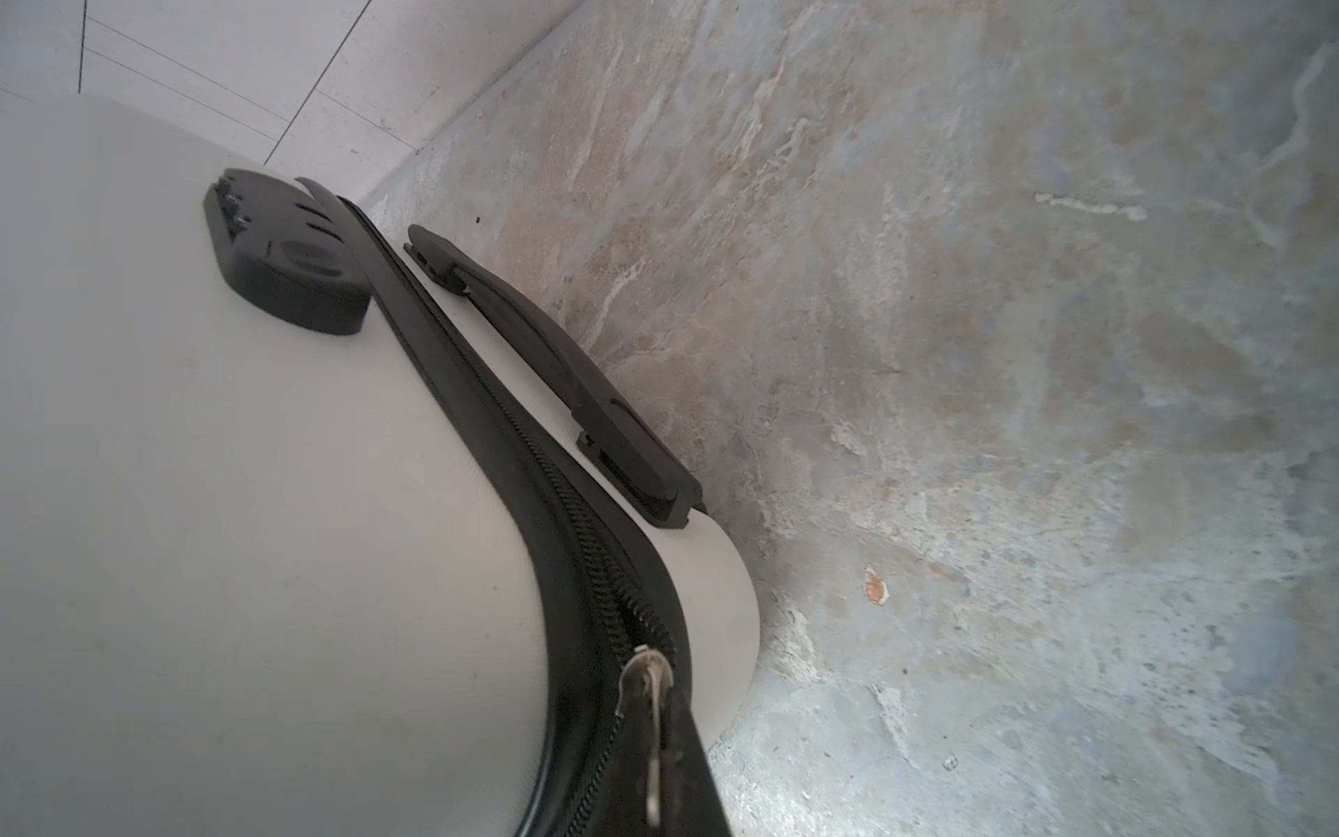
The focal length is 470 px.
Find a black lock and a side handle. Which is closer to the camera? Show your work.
Black lock: at (290, 267), depth ≈ 10.9 cm
Side handle: at (551, 347), depth ≈ 17.6 cm
Compare the depths: 10.9 < 17.6
Closer to the camera: black lock
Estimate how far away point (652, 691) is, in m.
0.091
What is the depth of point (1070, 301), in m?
0.141
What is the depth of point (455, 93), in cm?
38.6
